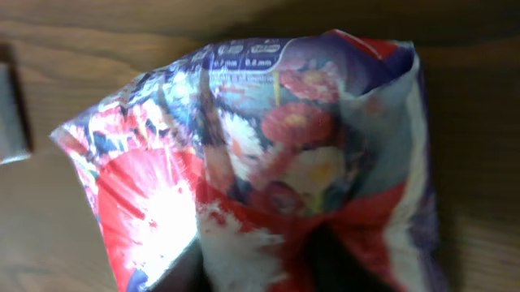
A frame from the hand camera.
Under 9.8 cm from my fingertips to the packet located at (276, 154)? Yes.
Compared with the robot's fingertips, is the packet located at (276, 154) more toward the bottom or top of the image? Top.
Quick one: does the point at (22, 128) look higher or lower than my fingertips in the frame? Higher.
